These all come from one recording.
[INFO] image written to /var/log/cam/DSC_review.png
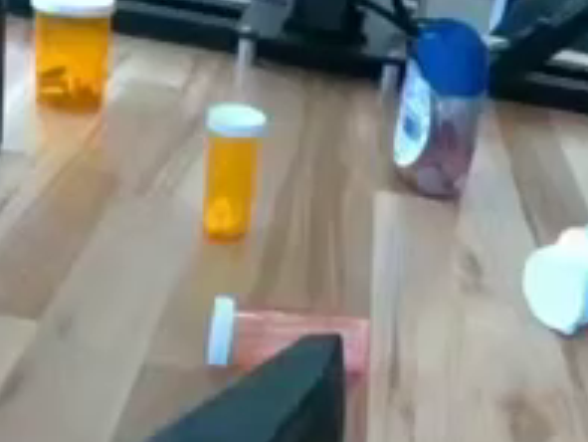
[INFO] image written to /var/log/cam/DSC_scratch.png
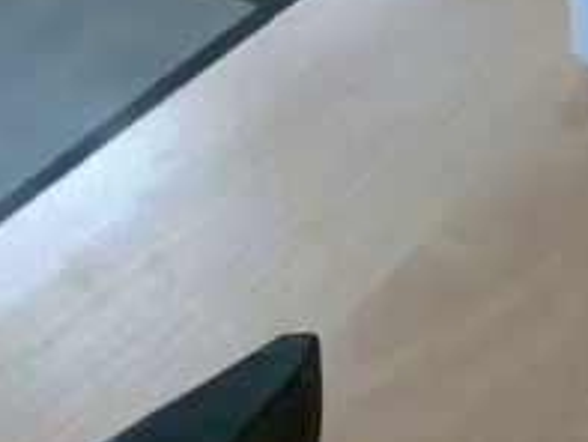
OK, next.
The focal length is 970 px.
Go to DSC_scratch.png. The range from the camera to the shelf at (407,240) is 26 cm.
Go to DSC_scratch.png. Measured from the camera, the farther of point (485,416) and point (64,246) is point (64,246).
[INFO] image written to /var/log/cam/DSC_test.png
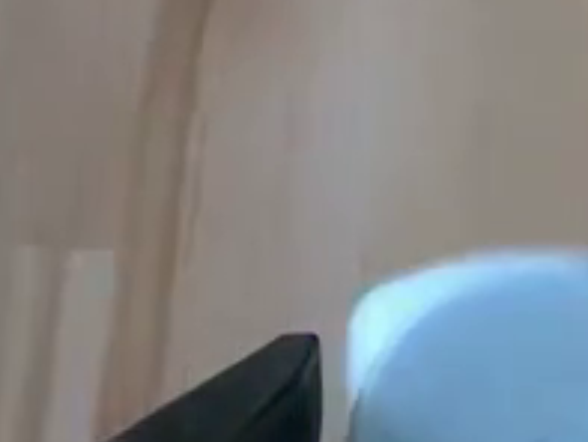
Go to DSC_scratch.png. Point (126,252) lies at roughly 29 cm from the camera.
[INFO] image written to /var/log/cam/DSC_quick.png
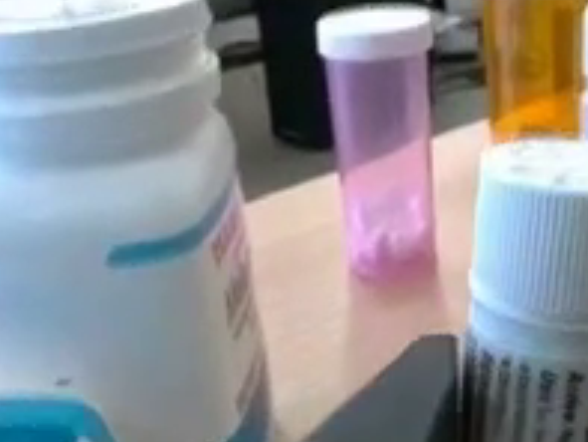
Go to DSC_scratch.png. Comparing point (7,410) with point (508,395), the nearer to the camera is point (508,395).
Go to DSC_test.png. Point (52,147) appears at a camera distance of 20 cm.
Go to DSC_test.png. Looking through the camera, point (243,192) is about 19 cm away.
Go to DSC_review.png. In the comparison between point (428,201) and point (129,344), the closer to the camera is point (129,344).
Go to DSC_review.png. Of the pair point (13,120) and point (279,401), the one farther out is point (13,120).
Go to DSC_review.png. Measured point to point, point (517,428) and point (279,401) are 31 cm apart.
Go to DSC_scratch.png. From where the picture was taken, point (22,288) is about 29 cm away.
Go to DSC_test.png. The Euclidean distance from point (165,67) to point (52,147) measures 3 cm.
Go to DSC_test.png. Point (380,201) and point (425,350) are 10 cm apart.
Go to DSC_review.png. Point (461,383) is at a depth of 40 cm.
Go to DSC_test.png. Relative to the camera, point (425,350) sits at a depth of 10 cm.
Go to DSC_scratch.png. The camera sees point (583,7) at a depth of 28 cm.
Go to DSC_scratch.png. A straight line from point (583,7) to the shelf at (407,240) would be 9 cm long.
